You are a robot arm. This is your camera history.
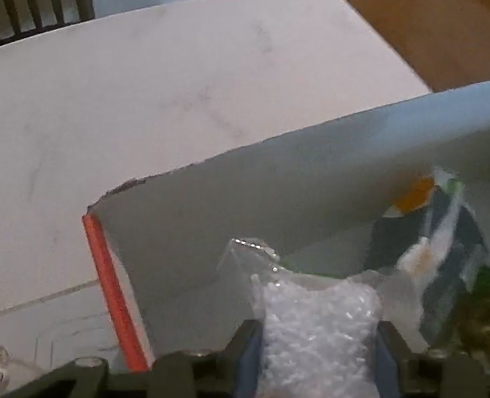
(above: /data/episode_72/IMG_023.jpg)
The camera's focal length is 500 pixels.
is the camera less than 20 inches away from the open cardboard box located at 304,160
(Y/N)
Y
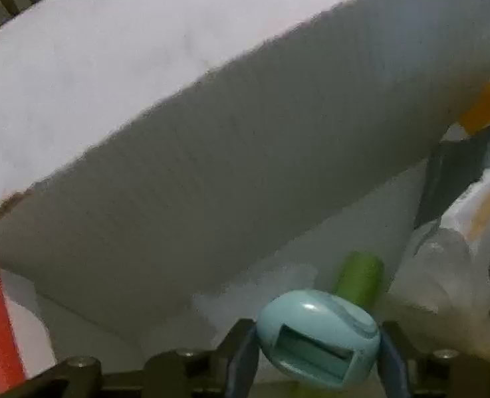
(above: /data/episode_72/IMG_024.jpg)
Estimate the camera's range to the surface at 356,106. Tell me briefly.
Depth: 6.5 inches.
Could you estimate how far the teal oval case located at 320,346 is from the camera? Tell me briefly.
Roughly 4.9 inches.
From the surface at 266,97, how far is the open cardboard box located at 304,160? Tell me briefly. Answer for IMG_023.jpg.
Estimated: 6.2 inches.
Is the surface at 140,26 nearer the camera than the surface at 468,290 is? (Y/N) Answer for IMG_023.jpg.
N
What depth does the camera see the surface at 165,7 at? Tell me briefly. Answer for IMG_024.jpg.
12.6 inches, roughly.
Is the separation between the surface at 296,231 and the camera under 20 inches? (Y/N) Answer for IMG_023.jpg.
Y
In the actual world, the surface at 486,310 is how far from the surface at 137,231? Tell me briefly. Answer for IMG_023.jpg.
About 7.5 inches.
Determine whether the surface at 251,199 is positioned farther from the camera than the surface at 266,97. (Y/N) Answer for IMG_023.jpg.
N
